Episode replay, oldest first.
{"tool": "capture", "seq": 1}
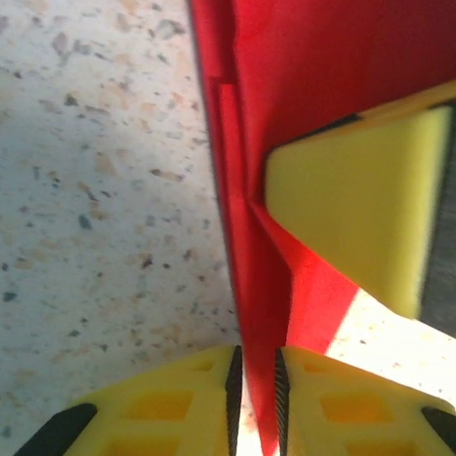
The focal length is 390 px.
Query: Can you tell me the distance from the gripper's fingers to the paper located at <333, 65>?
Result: Distance from the fingertips to the paper located at <333, 65>: 3.0 inches.
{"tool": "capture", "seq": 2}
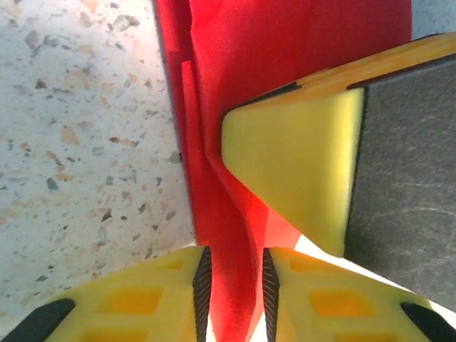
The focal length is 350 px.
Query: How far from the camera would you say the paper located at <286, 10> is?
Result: In camera coordinates, the paper located at <286, 10> has a depth of 4.0 inches.
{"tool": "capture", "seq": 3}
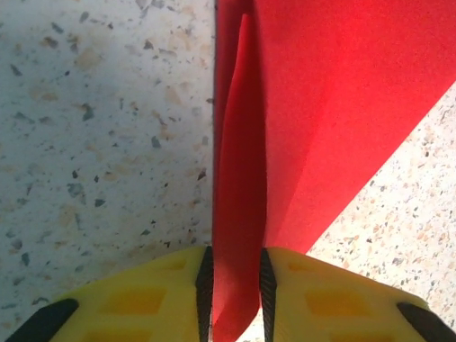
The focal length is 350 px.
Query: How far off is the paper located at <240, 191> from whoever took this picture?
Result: Seen from the camera, the paper located at <240, 191> lies at a depth of 3.9 inches.
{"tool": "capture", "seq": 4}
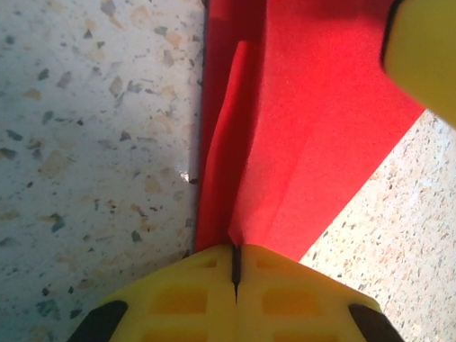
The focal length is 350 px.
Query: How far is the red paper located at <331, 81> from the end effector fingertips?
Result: The distance separating the red paper located at <331, 81> from the fingertips is 2.3 inches.
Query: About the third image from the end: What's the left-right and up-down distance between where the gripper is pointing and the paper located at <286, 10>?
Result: Along its own axes, the gripper should go toward the paper located at <286, 10> by 0.5 inches to the right and 2.3 inches up.
